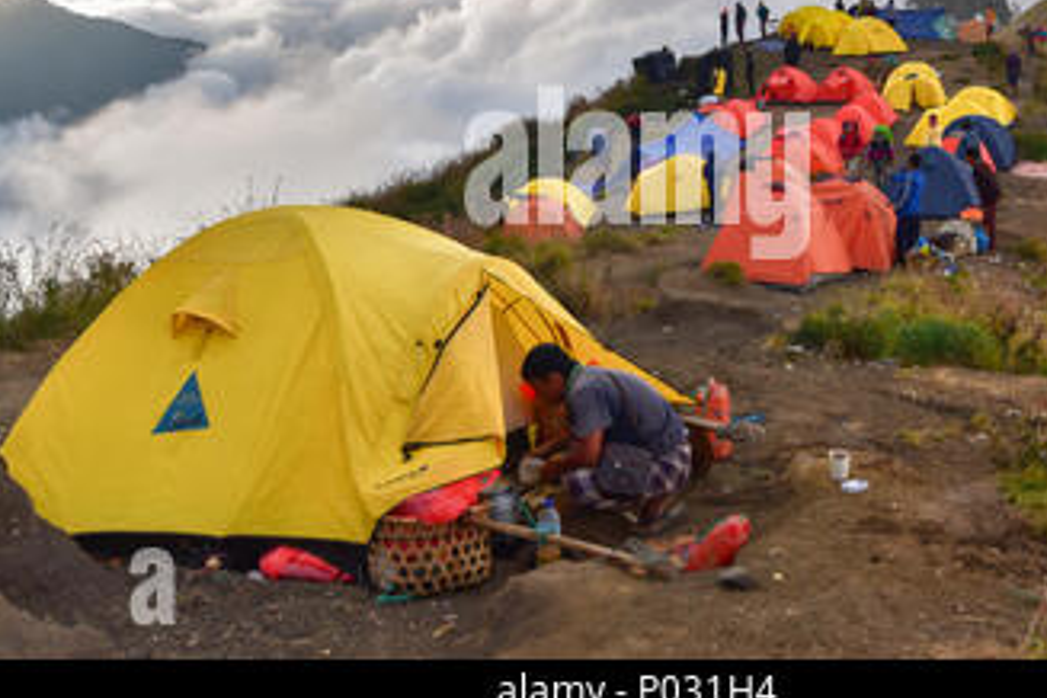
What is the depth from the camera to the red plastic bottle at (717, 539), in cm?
578.1
